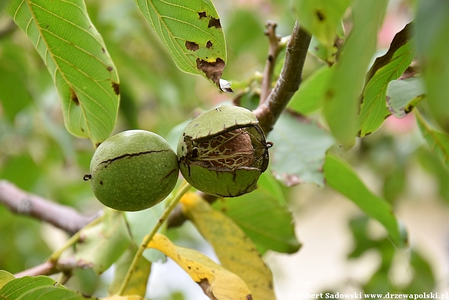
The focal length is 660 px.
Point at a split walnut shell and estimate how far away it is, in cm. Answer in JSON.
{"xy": [223, 152], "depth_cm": 34.8}
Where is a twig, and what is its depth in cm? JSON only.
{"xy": [285, 79], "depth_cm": 35.5}
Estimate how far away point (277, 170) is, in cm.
42.7
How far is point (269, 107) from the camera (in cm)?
37.3
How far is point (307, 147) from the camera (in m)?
0.44
